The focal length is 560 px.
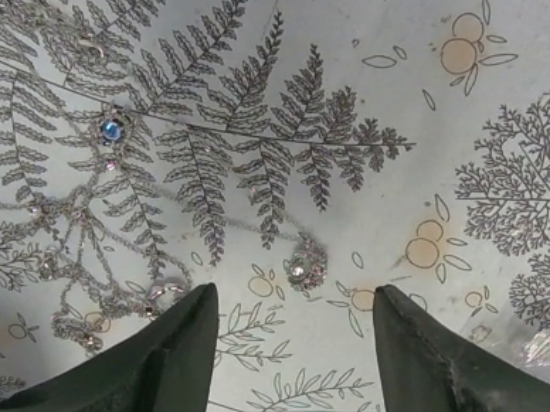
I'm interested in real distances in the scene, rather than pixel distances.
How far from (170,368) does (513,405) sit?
0.055 metres

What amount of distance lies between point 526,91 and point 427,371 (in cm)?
10.2

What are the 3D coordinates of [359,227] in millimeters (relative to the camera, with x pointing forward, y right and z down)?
(170, 26, 7)

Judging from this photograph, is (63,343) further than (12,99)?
Yes

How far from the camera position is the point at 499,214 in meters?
0.167

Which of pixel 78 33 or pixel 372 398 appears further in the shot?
pixel 372 398

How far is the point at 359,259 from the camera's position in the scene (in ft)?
0.570

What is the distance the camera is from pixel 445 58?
0.503ft

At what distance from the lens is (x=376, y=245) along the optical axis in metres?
0.172

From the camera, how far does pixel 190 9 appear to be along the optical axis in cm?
15.2

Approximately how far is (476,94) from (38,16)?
123mm

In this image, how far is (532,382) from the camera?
80 mm

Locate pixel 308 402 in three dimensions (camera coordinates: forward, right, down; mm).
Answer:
(192, 12, 69)

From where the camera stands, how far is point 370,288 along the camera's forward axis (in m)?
0.177

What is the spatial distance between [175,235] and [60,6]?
0.235 feet

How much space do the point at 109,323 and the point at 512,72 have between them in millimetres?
146

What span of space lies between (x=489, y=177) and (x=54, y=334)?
0.148 m

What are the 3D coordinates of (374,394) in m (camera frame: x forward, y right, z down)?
(0.190, 0.035, 0.066)

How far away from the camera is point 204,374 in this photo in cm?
12.5

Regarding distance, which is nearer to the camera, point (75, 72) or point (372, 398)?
point (75, 72)

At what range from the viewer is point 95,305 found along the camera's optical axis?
0.597ft
